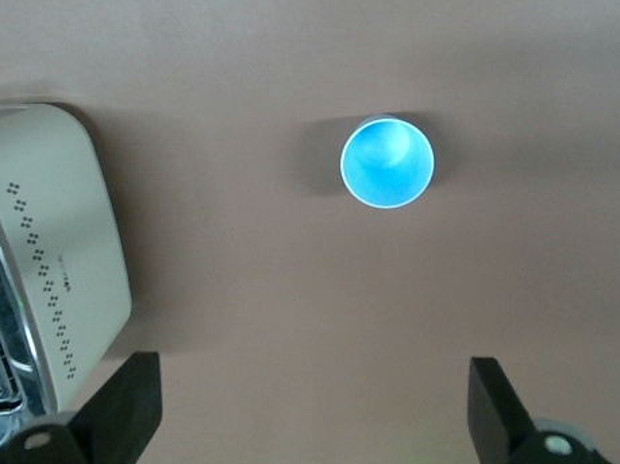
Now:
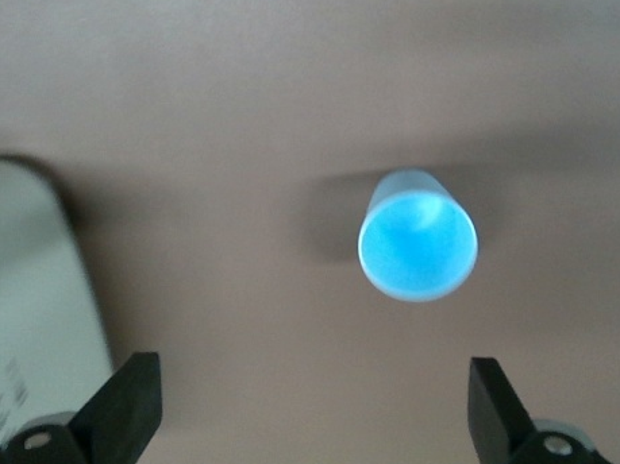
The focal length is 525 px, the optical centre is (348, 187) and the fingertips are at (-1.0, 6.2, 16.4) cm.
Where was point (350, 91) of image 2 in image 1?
[334, 49]
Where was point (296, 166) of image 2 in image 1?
[289, 110]
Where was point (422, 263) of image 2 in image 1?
[392, 184]
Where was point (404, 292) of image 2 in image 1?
[378, 203]
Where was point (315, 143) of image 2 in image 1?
[305, 92]
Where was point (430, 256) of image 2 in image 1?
[398, 179]
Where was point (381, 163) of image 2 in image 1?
[358, 109]
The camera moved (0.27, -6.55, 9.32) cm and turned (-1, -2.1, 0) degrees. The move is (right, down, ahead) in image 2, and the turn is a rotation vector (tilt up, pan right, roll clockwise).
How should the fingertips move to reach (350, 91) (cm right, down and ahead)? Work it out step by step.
In image 1: (334, 49)
Lens distortion: small
With the camera's turn undone = (334, 49) rotated by (1, 2.1, 0) degrees = (353, 39)
Disparity in y = 39 - 91 = -52 px
Pixels from centre = 39 - 187 = -148 px
Depth = (focal length × move down - pixels from centre × move ahead) / disparity = (525 × (-6.55) - (-148) × 9.32) / (-52) = (-3438.75 - (-1379.36)) / (-52) = -2059.39 / (-52) = 39.6 cm
Right of the camera = (x - centre x) × depth / focal length = (350 - 348) × 39.6 / 525 = 0.2 cm
Down from the camera = (y - centre y) × depth / focal length = (91 - 187) × 39.6 / 525 = -7.2 cm
From the fingertips = (right, down, depth) - fingertips = (0.2, -7.2, 39.6) - (-1.0, 6.2, 16.4) = (1.2, -13.4, 23.2) cm
Between the fingers? no
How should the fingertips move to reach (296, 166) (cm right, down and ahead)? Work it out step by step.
In image 1: (289, 110)
Lens distortion: small
With the camera's turn undone = (289, 110) rotated by (1, 2.1, 0) degrees = (308, 101)
Disparity in y = 101 - 166 = -65 px
Pixels from centre = 101 - 187 = -86 px
Depth = (focal length × move down - pixels from centre × move ahead) / disparity = (525 × (-6.55) - (-86) × 9.32) / (-65) = (-3438.75 - (-801.52)) / (-65) = -2637.23 / (-65) = 40.6 cm
Right of the camera = (x - centre x) × depth / focal length = (296 - 348) × 40.6 / 525 = -4.0 cm
Down from the camera = (y - centre y) × depth / focal length = (166 - 187) × 40.6 / 525 = -1.6 cm
From the fingertips = (right, down, depth) - fingertips = (-4.0, -1.6, 40.6) - (-1.0, 6.2, 16.4) = (-3.0, -7.8, 24.2) cm
Between the fingers? no
